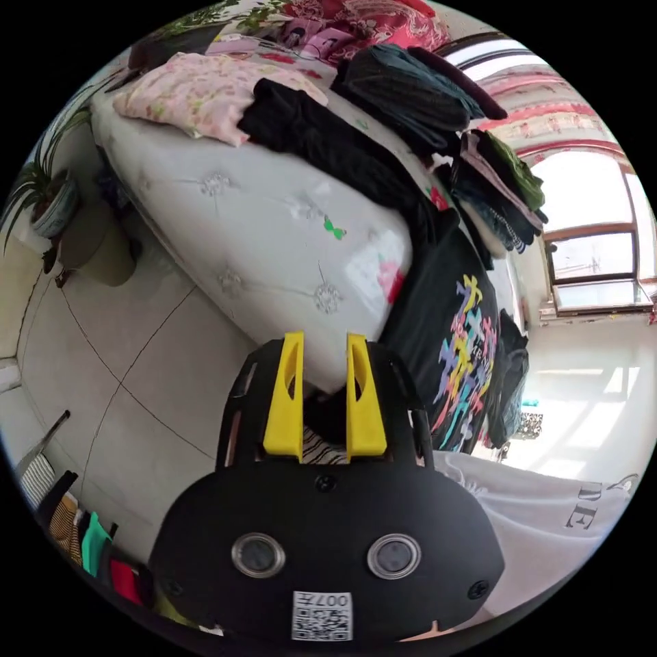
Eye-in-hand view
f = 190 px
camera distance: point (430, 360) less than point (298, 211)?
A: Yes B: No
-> B
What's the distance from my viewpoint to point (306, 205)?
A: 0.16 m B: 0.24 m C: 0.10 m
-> B
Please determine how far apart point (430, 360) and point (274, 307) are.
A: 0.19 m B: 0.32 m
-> B
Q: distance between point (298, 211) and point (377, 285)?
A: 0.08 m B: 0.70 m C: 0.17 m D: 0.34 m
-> C
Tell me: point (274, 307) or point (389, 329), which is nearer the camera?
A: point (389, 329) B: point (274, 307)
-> B
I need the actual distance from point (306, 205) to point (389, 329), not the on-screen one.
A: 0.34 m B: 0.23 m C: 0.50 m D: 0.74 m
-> B
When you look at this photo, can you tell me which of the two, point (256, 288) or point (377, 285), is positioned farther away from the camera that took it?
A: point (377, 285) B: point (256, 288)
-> A
